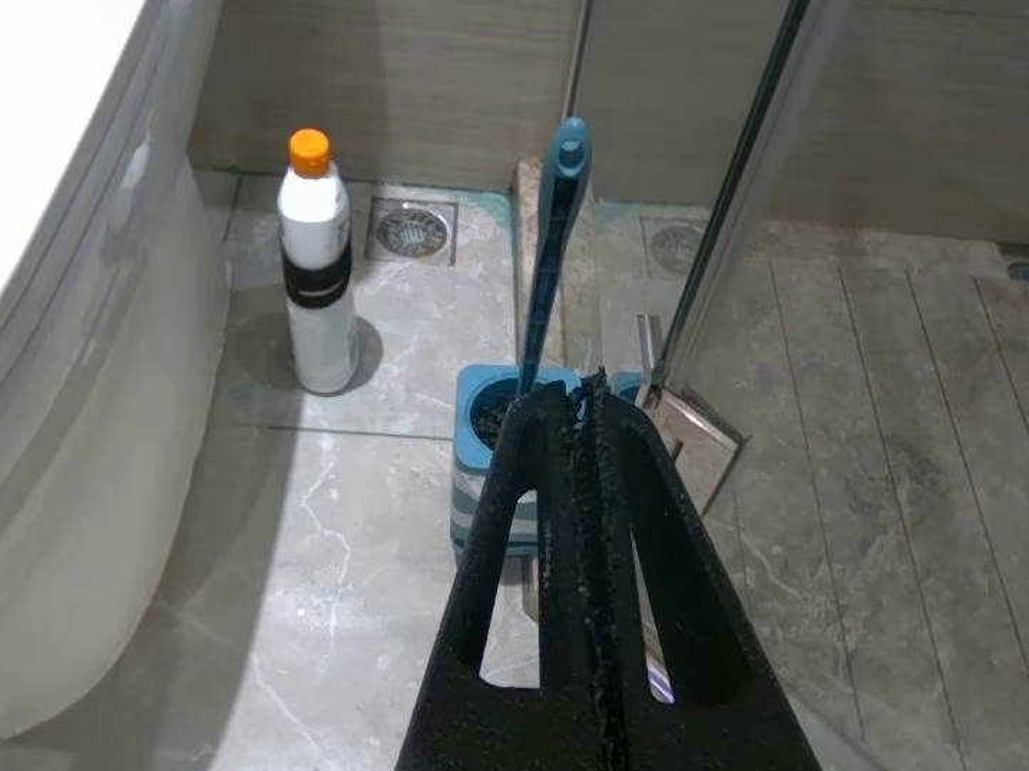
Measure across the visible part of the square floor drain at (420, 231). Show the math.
Real size: about 9.5 cm
Edge pixels: (368, 228), (454, 234)
Size in the image = sqrt((454 - 368)^2 + (234 - 228)^2) = 86 px
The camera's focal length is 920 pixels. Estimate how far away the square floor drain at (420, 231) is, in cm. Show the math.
Depth = focal length * real size / size in the image = 920 * 9.5 / 86 = 101.6 cm
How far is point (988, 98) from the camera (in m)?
0.32
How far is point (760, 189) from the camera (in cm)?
38.7
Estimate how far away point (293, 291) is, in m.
0.79
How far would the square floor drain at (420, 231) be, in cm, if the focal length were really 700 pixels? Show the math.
Depth = focal length * real size / size in the image = 700 * 9.5 / 86 = 77.3 cm
